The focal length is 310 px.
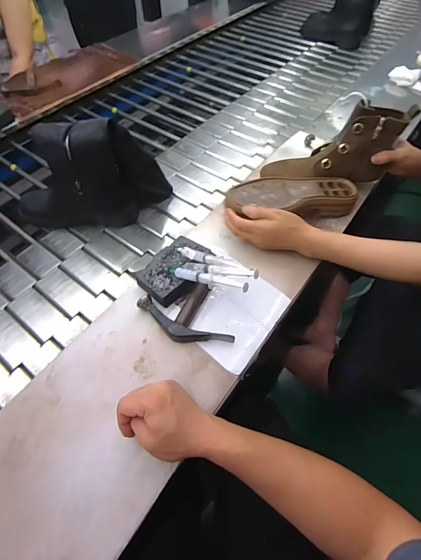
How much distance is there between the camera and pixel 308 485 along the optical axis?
0.373m

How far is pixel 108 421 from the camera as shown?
445 mm

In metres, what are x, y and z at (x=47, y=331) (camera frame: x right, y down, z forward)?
(-0.308, 0.097, 0.581)

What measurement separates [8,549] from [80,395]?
0.182m

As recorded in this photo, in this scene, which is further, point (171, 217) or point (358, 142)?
point (171, 217)

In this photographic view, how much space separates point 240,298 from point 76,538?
39.5 cm

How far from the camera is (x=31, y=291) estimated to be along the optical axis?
630 mm

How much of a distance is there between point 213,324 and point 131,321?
142 mm

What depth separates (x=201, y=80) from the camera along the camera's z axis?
127.0 cm

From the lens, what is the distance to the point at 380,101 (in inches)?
39.56

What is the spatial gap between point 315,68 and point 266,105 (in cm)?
38.8

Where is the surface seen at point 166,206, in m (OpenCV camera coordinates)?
(-0.110, -0.186, 0.772)

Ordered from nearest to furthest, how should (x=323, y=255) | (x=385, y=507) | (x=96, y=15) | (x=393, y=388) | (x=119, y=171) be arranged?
(x=385, y=507) < (x=323, y=255) < (x=119, y=171) < (x=393, y=388) < (x=96, y=15)

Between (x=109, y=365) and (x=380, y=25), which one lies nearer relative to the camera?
(x=109, y=365)

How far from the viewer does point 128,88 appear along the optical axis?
44.45 inches

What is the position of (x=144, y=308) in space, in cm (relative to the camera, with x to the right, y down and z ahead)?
(-11.3, 4.9, 52.3)

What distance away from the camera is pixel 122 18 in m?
1.525

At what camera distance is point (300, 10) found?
1.623m

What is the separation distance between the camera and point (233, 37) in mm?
1403

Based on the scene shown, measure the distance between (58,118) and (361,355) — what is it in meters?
1.219

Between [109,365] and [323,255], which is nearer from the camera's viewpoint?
[109,365]

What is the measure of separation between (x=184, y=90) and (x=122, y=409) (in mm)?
1259

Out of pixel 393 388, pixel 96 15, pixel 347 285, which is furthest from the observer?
pixel 96 15
